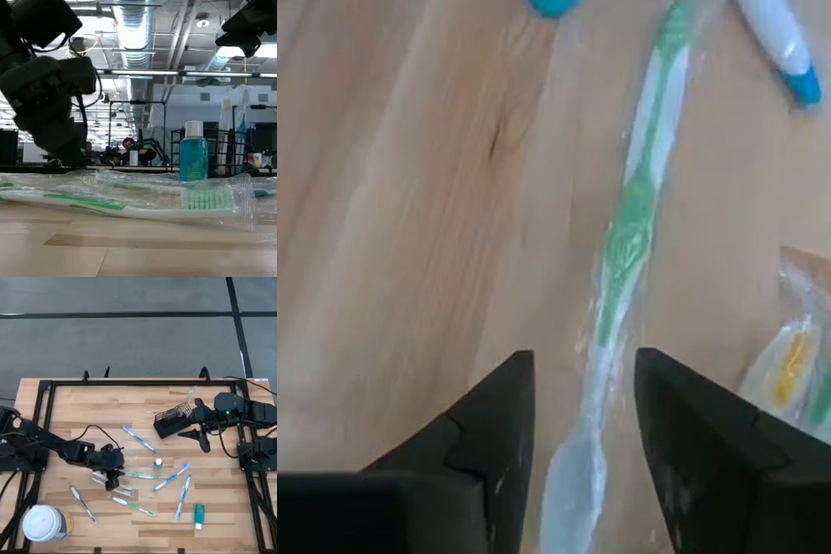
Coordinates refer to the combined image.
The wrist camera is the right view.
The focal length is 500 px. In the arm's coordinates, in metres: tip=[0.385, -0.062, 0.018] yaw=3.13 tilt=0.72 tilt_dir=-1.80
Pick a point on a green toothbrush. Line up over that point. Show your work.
Green toothbrush: at (627, 252)
Going straight down, the gripper lands at: (565, 385)
Gap right in the image: about 0.019 m
Gap up in the image: about 0.039 m
Image right, in the arm's axes = (cos(yaw), sin(yaw)) = (cos(3.13), sin(3.13)) = (-1.000, 0.012)
Image up, in the arm's axes = (-sin(yaw), cos(yaw)) = (-0.012, -1.000)
Move = gap right * image right + gap up * image up = 0.019 * (-1.000, 0.012) + 0.039 * (-0.012, -1.000) = (-0.019, -0.039) m
New position = tip + move = (0.385, -0.062) + (-0.019, -0.039) = (0.366, -0.101) m
Distance to move = sqrt((-0.019)^2 + (-0.039)^2) = 0.043 m
Already lined up (within 0.02 m)? 0.043 >= 0.02, so no
